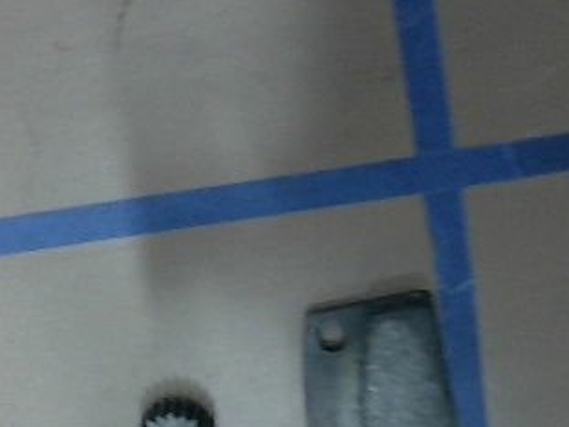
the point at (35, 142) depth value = 0.217 m
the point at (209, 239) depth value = 0.223 m
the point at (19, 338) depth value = 0.229 m
